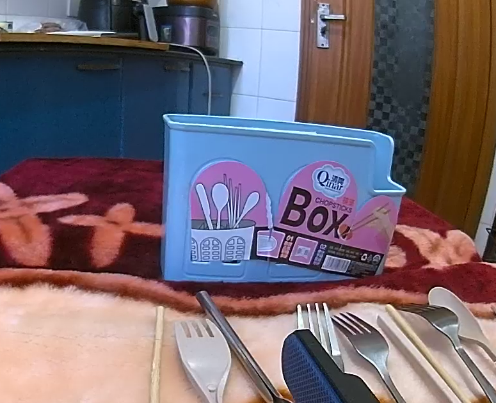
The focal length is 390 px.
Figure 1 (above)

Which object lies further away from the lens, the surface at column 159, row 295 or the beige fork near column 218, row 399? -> The surface at column 159, row 295.
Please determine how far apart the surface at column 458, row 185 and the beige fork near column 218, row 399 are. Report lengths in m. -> 1.560m.
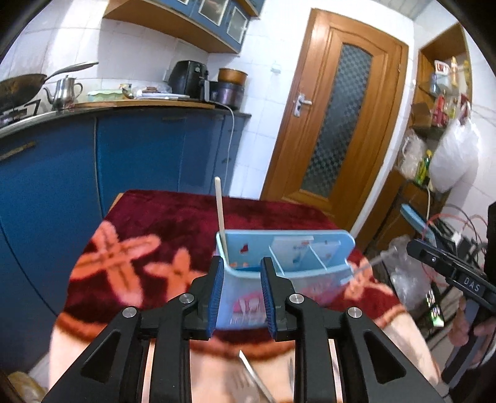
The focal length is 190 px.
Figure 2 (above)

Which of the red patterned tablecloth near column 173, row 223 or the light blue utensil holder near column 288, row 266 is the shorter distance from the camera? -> The light blue utensil holder.
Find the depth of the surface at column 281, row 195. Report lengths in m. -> 1.532m.
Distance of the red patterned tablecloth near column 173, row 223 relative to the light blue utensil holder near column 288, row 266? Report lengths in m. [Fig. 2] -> 0.221m.
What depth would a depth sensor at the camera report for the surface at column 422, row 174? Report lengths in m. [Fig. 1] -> 1.485m.
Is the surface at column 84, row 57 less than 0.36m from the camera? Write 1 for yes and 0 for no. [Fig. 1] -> 0
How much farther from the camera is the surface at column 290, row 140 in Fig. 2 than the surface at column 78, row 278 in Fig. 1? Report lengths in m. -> 1.071m.
